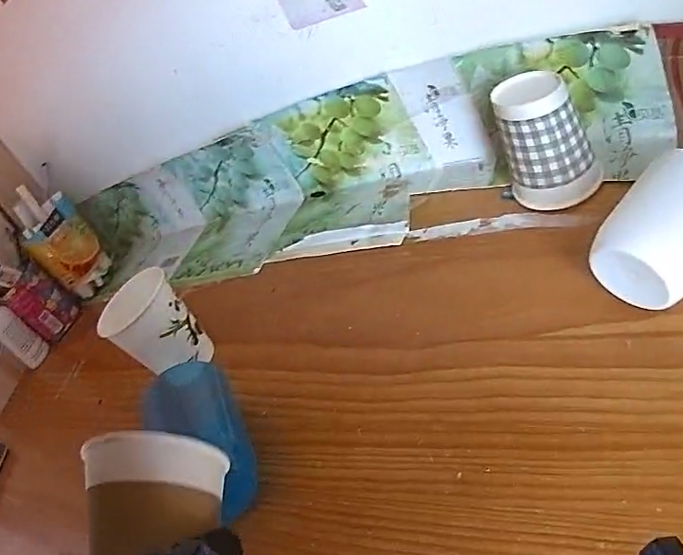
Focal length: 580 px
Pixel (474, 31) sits 16 inches from the camera.
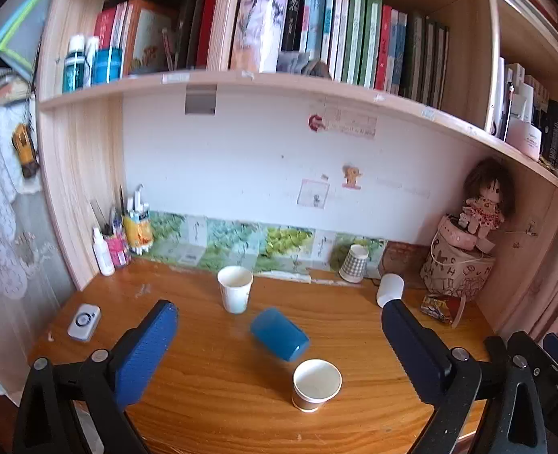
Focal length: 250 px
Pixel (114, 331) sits 16 inches from the camera.
